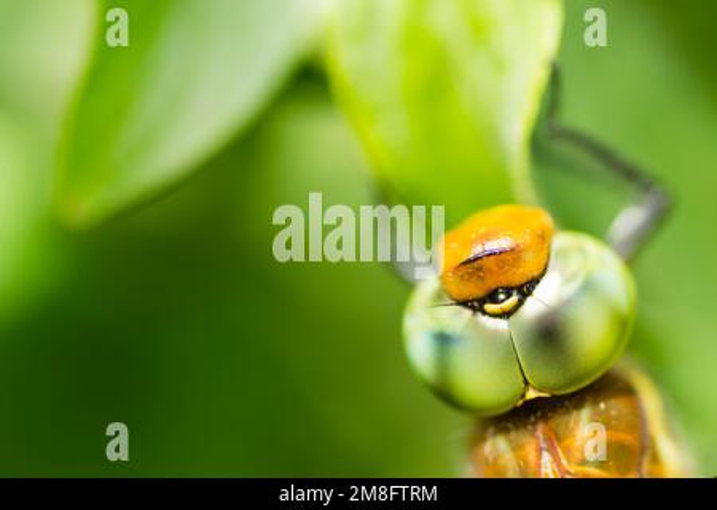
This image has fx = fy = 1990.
Operator: Estimate the camera's range to the dragonfly seen at x=547, y=335.
Robot: 3.0 inches.
